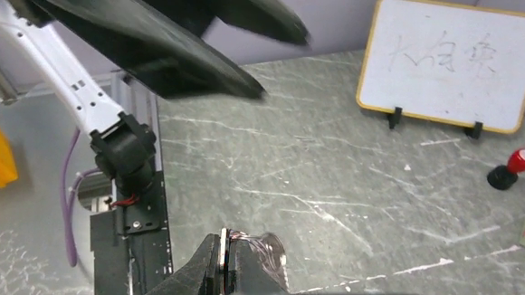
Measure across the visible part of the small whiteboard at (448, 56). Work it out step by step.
True span ~ 21.0 cm
Opposite edges: (437, 121), (457, 5)
Apparent span = sqrt((457 - 437)**2 + (121 - 5)**2) = 118 px
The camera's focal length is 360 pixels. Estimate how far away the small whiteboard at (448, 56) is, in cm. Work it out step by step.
Distance from the camera = focal length * true span / apparent span = 360 * 21.0 / 118 = 64.1 cm
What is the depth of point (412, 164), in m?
0.64
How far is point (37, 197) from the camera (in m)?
0.61
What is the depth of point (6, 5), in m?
0.43
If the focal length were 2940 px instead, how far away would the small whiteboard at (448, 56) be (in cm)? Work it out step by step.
Distance from the camera = focal length * true span / apparent span = 2940 * 21.0 / 118 = 523.2 cm
